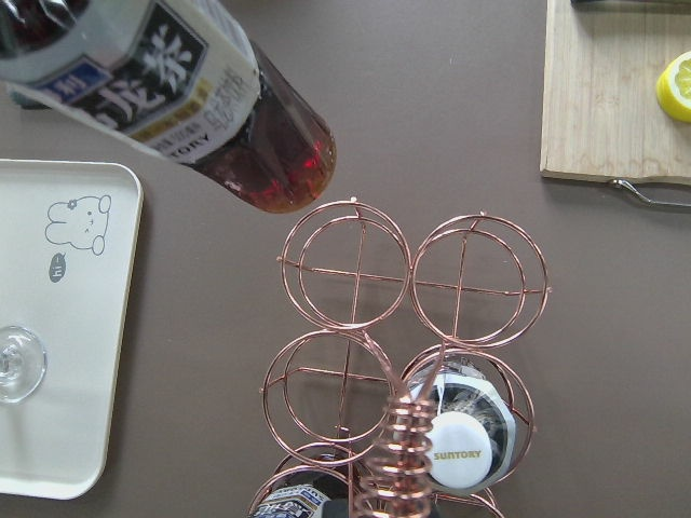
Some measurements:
which farther the point at (145, 68) or the point at (163, 469):
The point at (163, 469).
which farther the point at (258, 132) or the point at (421, 87):
The point at (421, 87).
est. distance the point at (348, 39) to the point at (258, 132):
35 cm.
